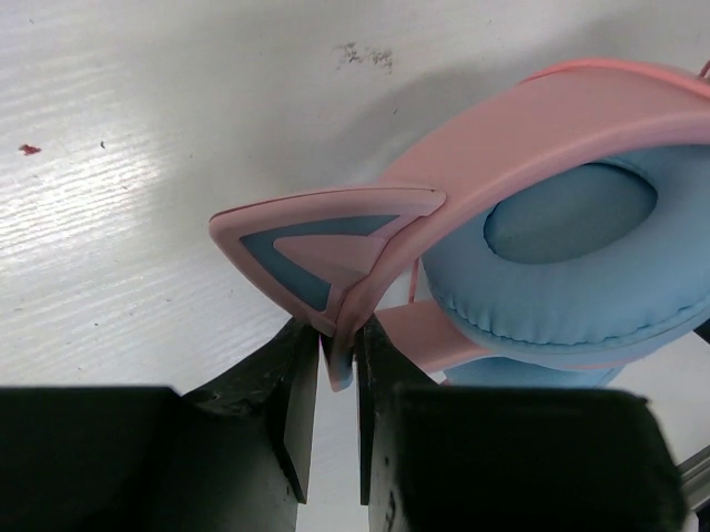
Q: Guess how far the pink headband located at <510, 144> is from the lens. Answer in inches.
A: 4.0 inches
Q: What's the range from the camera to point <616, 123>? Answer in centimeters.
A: 9.8 centimeters
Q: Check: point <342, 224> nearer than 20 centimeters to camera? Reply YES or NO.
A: YES
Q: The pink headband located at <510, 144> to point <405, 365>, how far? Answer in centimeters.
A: 5.6 centimeters
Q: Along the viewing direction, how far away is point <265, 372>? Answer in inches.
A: 3.6 inches
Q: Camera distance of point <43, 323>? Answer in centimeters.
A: 17.4 centimeters
